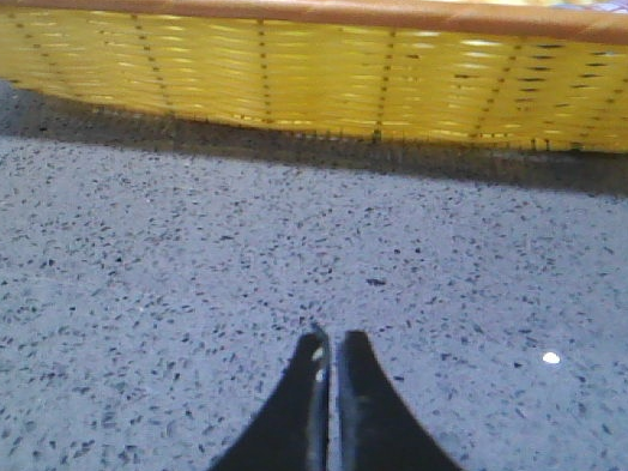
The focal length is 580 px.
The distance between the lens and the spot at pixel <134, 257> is 7.9 in.
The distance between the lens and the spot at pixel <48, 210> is 8.5 in.
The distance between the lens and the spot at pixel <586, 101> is 8.5 in.
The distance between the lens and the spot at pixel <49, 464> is 5.7 in.
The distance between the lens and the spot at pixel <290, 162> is 9.7 in.
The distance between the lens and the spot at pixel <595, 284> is 7.8 in.
